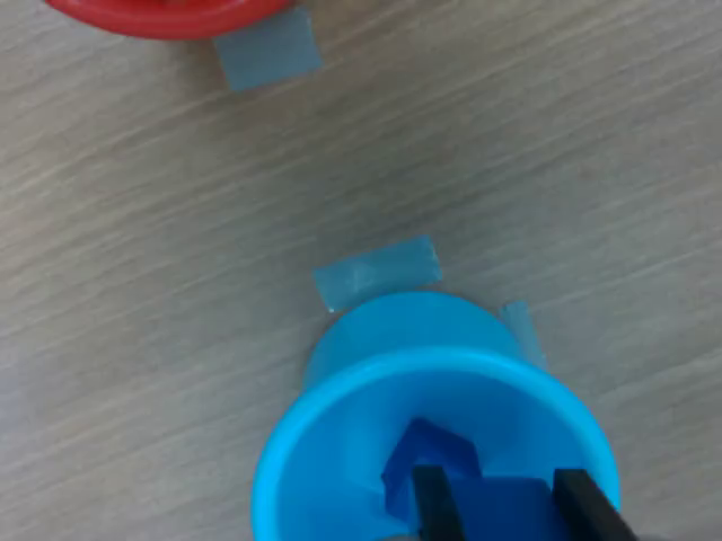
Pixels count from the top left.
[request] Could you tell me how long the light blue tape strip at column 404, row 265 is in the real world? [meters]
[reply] 0.044 m.
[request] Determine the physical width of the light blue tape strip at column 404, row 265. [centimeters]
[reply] 1.6 cm.
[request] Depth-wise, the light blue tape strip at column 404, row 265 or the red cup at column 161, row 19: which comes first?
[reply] The red cup.
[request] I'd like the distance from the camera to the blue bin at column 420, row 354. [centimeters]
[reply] 17.8 cm.
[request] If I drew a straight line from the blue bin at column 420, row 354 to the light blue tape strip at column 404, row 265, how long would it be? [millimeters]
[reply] 72 mm.
